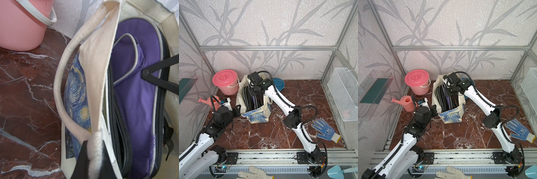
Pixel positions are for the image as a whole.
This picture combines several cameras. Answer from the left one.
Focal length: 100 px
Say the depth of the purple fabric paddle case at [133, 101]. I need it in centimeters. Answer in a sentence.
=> In this image, the depth of the purple fabric paddle case at [133, 101] is roughly 17.2cm.
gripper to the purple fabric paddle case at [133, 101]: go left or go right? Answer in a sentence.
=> In the photo, the purple fabric paddle case at [133, 101] is found to the right of the gripper.
